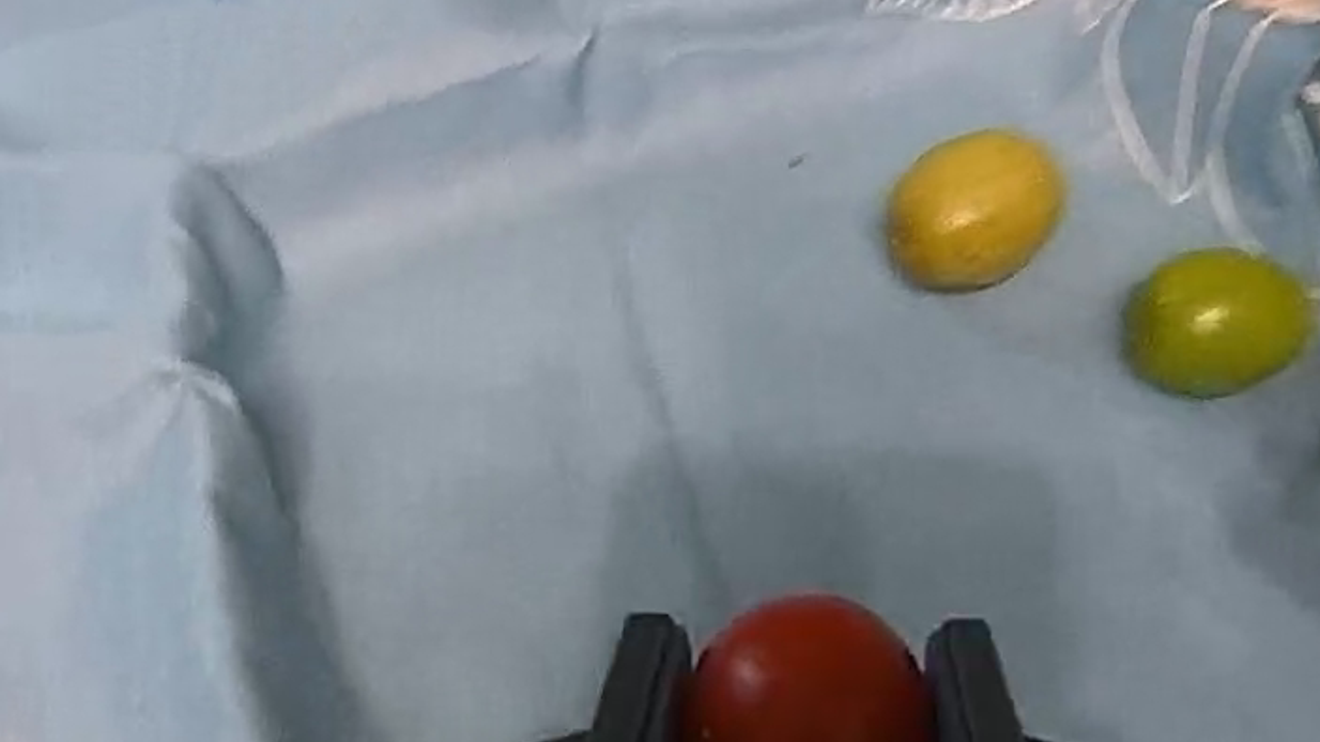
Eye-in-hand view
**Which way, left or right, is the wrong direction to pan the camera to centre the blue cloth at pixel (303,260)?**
Right

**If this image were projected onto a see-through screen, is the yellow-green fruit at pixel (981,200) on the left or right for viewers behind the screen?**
Left

